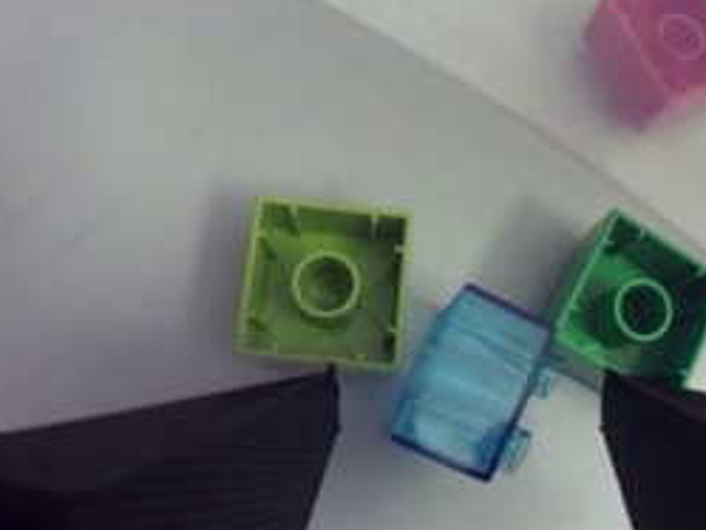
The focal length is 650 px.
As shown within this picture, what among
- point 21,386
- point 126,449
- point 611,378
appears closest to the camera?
point 126,449

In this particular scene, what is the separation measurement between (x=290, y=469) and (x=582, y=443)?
0.238ft

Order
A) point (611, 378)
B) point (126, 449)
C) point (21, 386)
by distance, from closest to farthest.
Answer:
point (126, 449), point (611, 378), point (21, 386)

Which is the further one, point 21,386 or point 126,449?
point 21,386

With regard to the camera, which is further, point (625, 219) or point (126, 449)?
point (625, 219)

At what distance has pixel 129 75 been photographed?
0.525 ft

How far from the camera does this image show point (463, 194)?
151 mm

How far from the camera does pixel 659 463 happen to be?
0.088 metres

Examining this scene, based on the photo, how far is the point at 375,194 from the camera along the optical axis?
0.152 meters

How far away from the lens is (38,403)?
0.141 metres

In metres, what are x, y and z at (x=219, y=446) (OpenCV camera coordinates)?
(-0.017, 0.023, 0.078)

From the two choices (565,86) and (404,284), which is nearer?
(404,284)

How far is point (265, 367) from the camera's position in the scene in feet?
0.469

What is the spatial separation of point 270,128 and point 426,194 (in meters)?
0.042

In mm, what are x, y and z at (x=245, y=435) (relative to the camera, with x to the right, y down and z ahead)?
(-15, 23, 85)

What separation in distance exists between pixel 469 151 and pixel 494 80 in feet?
0.071

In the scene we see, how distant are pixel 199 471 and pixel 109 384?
0.080 meters

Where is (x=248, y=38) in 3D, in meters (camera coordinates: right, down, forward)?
(-0.029, -0.059, 0.162)

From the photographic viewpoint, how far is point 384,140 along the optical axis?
15.5 cm

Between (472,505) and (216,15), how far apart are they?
139 millimetres

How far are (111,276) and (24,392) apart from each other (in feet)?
0.122

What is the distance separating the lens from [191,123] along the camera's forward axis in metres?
0.156

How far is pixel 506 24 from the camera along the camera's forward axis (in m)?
0.162
